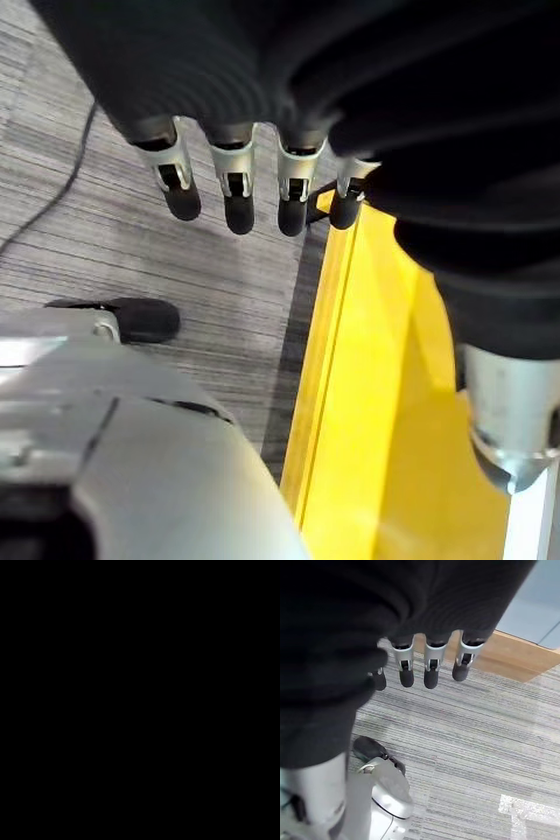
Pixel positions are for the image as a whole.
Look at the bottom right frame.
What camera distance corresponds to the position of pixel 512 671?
686 mm

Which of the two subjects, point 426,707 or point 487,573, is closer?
point 487,573

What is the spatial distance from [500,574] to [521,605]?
0.414m

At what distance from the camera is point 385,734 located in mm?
576

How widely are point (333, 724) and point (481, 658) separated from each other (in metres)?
0.652

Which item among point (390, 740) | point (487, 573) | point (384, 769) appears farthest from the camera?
point (390, 740)

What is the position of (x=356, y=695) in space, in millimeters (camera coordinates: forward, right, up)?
(70, -25, 2)

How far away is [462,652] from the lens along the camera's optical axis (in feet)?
0.494

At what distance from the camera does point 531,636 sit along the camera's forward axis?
0.472 m

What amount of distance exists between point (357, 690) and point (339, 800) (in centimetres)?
7.7

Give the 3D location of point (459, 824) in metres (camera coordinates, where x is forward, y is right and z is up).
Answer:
(0.542, 0.118, -0.370)

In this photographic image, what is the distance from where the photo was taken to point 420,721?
2.004 ft

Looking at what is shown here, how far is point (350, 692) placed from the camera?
67 mm

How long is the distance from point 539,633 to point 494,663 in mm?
202

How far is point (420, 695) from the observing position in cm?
63.7

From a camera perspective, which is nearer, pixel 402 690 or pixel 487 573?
pixel 487 573

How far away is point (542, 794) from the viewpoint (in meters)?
0.619
